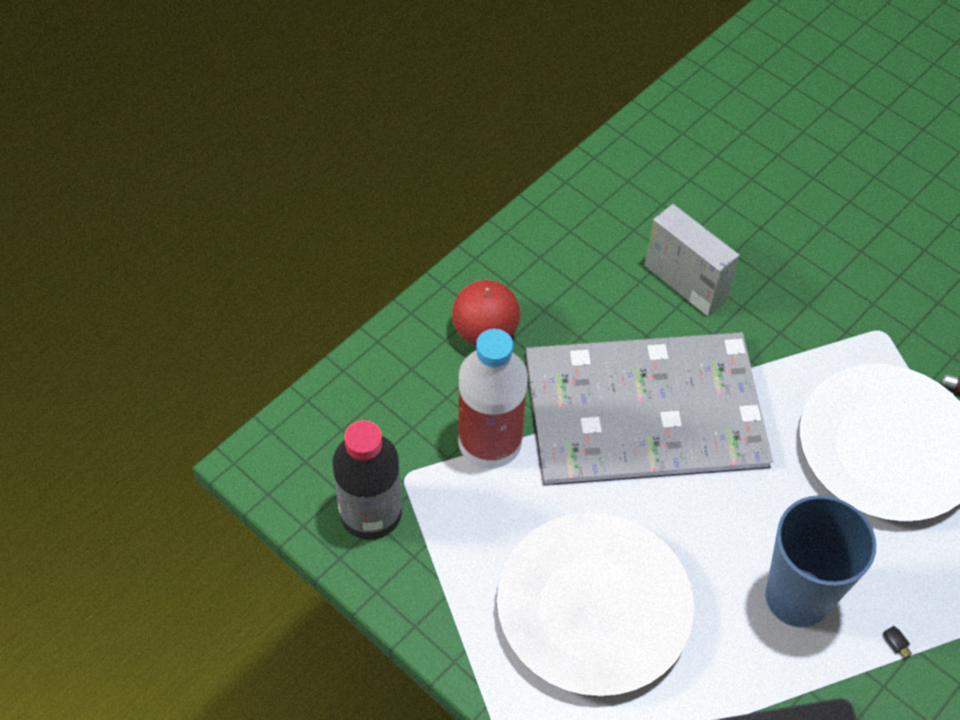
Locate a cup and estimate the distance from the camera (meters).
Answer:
[820, 553], 1.220 meters

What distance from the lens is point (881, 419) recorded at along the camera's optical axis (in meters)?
1.33

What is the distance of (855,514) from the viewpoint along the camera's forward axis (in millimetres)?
1158

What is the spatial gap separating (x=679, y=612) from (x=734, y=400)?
0.23 metres

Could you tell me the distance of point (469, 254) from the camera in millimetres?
1438

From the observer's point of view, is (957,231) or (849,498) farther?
(957,231)

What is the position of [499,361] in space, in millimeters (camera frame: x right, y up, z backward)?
(16, -1, -1180)

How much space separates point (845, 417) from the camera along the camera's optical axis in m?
1.33

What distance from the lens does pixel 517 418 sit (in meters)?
1.25

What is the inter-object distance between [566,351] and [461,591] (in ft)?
0.86

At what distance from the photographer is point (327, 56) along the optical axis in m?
2.75

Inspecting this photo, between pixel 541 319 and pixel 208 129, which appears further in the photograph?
pixel 208 129

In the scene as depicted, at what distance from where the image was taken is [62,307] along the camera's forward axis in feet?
7.94

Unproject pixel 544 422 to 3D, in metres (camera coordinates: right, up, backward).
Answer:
(0.060, -0.058, -1.317)

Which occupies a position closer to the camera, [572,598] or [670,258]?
[572,598]

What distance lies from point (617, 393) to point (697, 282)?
141mm

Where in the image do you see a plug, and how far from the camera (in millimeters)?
(897, 641), 1208 millimeters

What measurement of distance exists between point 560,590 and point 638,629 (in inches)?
2.94

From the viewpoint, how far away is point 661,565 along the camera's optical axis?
1.24m
